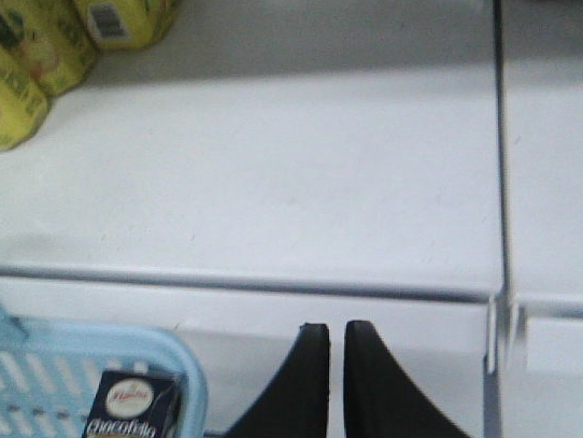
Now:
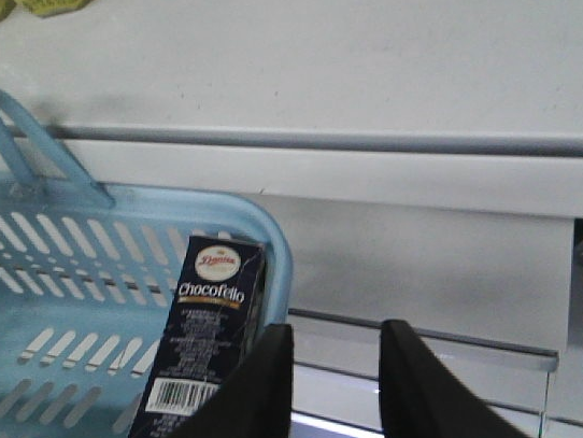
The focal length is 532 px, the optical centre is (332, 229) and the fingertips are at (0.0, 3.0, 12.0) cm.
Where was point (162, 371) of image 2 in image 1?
out of view
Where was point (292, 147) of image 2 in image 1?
[205, 288]
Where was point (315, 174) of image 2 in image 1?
[228, 312]
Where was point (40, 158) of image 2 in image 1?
out of view
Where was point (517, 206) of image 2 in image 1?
[408, 342]
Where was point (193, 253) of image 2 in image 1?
[105, 388]
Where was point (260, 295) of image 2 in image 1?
[173, 427]
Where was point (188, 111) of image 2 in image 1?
[108, 252]
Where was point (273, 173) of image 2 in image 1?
[188, 310]
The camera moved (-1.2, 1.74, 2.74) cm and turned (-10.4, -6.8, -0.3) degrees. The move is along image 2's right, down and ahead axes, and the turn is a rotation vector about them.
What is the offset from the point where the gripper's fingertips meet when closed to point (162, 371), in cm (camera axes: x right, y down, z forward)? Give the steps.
Match in image 1: out of view, so can't triangulate
Estimated depth ≈ 24.6 cm
Right of the camera = (x − centre x) × depth / focal length = (162 − 332) × 24.6 / 532 = -7.9 cm
Down from the camera = (y − centre y) × depth / focal length = (371 − 229) × 24.6 / 532 = 6.6 cm
From the fingertips = (right, down, depth) − fingertips = (-7.9, 6.6, 24.6) − (0.0, 3.0, 12.0) = (-7.9, 3.6, 12.6) cm
Between the fingers? no
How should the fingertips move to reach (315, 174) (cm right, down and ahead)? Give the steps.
Match in image 1: (228, 312)
Lens distortion: small
Corrected for the turn = (228, 312) rotated by (10.4, 6.8, 0.3) degrees = (293, 214)
Disparity in y = 214 − 174 = 40 px
Pixels from centre = 214 − 229 = -15 px
Depth = (focal length × move down − pixels from centre × move ahead) / disparity = (532 × 1.74 − (-15) × 2.74) / 40 = (925.68 − (-41.1)) / 40 = 966.78 / 40 = 24.2 cm
Right of the camera = (x − centre x) × depth / focal length = (315 − 332) × 24.2 / 532 = -0.8 cm
Down from the camera = (y − centre y) × depth / focal length = (174 − 229) × 24.2 / 532 = -2.5 cm
From the fingertips = (right, down, depth) − fingertips = (-0.8, -2.5, 24.2) − (0.0, 3.0, 12.0) = (-0.8, -5.5, 12.2) cm
Between the fingers? no
